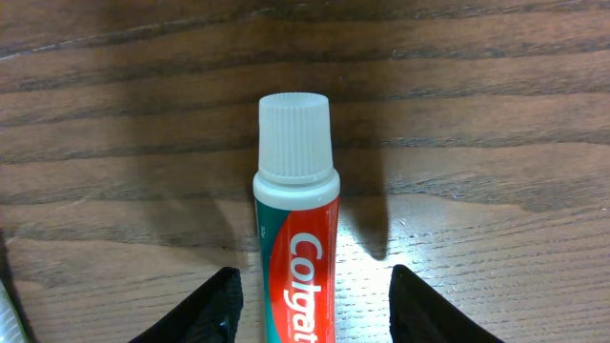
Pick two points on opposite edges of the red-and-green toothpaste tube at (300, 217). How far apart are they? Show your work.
Actual span ~ 2.0 cm
Edges: (257, 217), (336, 217)
Apparent span = 336 - 257 = 79 px
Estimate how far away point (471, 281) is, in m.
0.11
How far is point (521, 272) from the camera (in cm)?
10.8
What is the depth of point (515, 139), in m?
0.09
